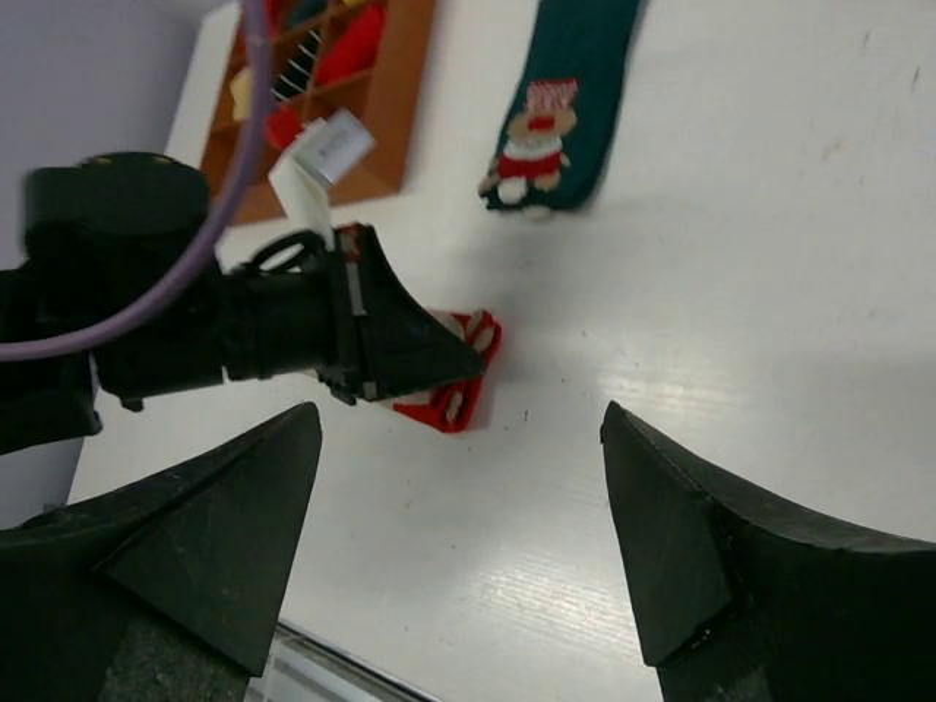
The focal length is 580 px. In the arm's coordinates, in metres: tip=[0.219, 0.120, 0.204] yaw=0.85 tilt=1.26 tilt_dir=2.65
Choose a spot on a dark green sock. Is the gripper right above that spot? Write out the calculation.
Dark green sock: at (557, 132)
Spot straight below the gripper: (689, 477)
Offset right in the image: about -0.059 m
Offset up in the image: about 0.232 m
Image right, in the arm's axes = (cos(yaw), sin(yaw)) = (cos(0.85), sin(0.85)) = (0.660, 0.751)
Image up, in the arm's axes = (-sin(yaw), cos(yaw)) = (-0.751, 0.660)
Move = offset right * image right + offset up * image up = -0.059 * (0.660, 0.751) + 0.232 * (-0.751, 0.660) = (-0.213, 0.109) m
New position = tip + move = (0.219, 0.120) + (-0.213, 0.109) = (0.006, 0.229) m
Length of the move = sqrt((-0.213)^2 + 0.109^2) = 0.239 m
Lined up (within 0.02 m)? 0.239 >= 0.02, so no
